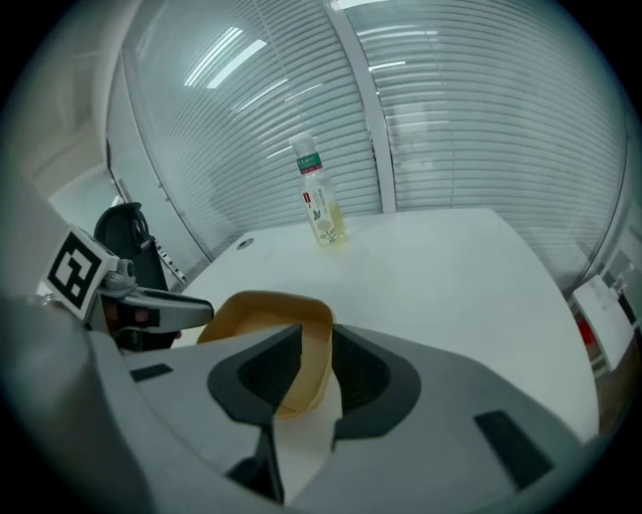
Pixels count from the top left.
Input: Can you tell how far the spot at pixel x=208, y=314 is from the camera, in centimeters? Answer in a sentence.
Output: The estimated depth of the spot at pixel x=208, y=314 from the camera is 14.8 cm.
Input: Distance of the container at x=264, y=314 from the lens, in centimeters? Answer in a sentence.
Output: The container at x=264, y=314 lies at roughly 19.8 cm from the camera.
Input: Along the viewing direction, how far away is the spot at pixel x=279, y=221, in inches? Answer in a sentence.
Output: The z-distance from the camera to the spot at pixel x=279, y=221 is 19.6 in.
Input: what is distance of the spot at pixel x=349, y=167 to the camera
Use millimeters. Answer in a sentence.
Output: The estimated depth of the spot at pixel x=349, y=167 from the camera is 326 mm.
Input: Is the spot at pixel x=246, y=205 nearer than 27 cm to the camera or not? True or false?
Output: false
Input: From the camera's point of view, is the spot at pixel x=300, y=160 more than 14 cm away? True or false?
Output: true
